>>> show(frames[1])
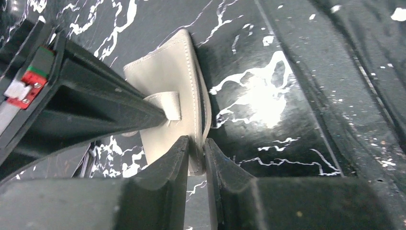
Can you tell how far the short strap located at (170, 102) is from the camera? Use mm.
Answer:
160
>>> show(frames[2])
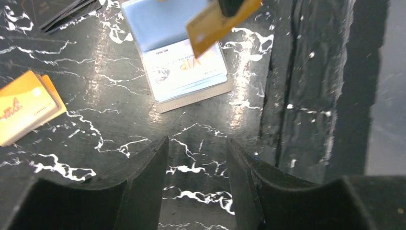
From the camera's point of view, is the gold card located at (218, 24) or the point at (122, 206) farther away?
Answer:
gold card located at (218, 24)
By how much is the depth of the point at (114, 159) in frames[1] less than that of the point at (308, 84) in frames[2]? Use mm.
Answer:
50
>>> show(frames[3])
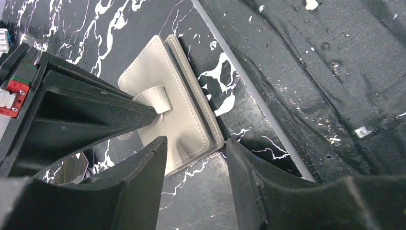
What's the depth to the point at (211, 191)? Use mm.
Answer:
165
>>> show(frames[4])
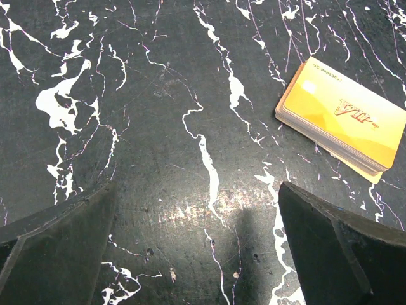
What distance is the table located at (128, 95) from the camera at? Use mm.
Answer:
194
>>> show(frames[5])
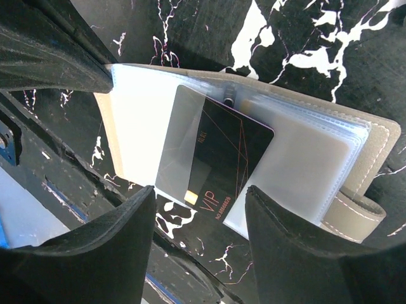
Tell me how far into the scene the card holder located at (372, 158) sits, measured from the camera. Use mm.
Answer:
124
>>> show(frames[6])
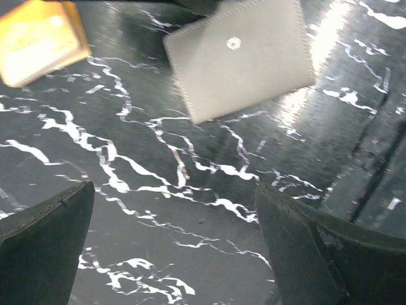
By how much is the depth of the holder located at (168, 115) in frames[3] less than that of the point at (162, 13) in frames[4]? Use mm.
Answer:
53
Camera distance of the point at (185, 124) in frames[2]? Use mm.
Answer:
272
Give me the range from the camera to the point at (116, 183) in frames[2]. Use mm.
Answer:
67
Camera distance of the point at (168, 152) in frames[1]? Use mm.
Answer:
110
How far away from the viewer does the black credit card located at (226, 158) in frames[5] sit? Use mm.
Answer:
153
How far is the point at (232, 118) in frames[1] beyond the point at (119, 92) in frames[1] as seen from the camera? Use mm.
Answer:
23
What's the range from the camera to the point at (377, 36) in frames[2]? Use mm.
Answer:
282
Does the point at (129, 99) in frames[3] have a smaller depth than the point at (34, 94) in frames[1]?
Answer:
No
